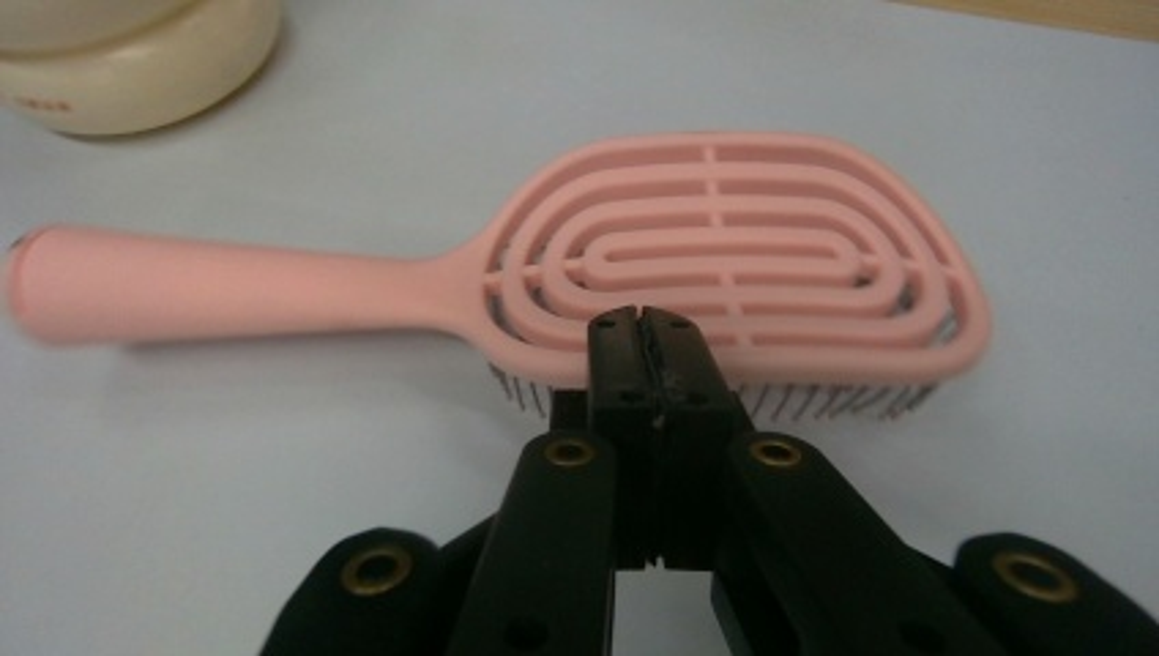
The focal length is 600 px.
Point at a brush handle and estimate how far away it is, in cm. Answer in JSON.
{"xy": [102, 285], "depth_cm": 13.9}
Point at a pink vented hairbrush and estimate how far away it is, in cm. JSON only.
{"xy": [758, 233], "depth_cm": 13.2}
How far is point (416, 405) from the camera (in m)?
0.152
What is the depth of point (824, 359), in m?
0.107
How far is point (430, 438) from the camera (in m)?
0.147
